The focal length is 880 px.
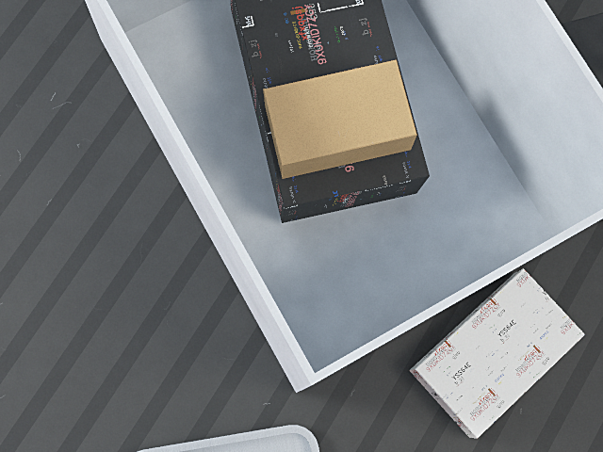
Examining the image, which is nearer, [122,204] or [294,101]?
[294,101]

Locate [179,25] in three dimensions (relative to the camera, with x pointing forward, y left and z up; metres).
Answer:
(0.884, 0.123, 0.202)

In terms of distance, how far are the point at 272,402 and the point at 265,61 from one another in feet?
1.037

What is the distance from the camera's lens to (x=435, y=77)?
2.909 feet

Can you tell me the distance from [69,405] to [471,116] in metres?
0.478

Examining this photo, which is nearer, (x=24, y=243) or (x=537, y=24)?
(x=537, y=24)

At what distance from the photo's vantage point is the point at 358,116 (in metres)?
0.751

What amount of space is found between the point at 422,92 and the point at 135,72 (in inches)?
13.10

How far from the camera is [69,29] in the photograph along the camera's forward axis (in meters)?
0.880

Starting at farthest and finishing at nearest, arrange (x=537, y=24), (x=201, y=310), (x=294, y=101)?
(x=201, y=310)
(x=294, y=101)
(x=537, y=24)

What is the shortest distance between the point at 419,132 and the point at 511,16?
18.1cm

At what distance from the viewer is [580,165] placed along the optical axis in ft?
2.417

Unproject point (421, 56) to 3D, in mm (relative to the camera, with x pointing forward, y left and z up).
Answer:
(891, -122, 172)

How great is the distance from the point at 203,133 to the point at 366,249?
197 millimetres

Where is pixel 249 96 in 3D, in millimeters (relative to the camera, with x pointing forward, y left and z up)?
(872, 52, 129)

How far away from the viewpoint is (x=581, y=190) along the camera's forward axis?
0.758 meters

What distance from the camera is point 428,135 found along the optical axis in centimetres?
87.3

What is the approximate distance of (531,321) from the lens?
811 millimetres

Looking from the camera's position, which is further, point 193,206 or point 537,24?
point 193,206

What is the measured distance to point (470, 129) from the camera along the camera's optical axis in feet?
2.878

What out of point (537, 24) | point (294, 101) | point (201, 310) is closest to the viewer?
point (537, 24)

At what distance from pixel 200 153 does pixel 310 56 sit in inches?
5.68

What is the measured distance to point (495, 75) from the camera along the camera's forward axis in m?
0.801
